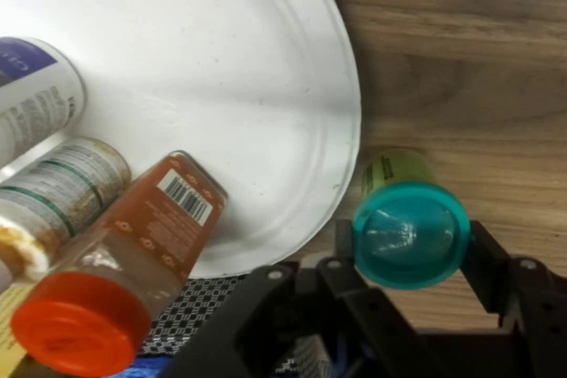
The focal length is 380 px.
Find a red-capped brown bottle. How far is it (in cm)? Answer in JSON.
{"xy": [176, 210], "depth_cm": 19.0}
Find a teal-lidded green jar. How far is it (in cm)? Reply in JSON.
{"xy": [398, 167], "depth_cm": 17.6}
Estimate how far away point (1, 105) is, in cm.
15.5
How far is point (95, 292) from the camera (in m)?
0.137
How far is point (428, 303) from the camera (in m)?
0.277
